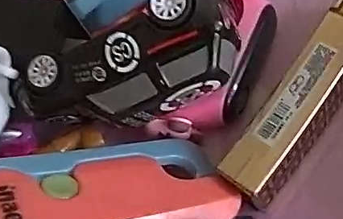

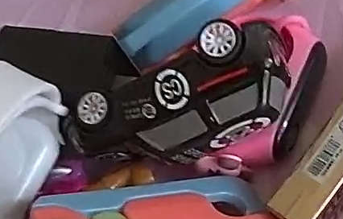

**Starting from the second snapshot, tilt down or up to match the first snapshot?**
down

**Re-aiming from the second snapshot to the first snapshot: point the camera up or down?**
down

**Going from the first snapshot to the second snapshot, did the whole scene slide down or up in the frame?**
down

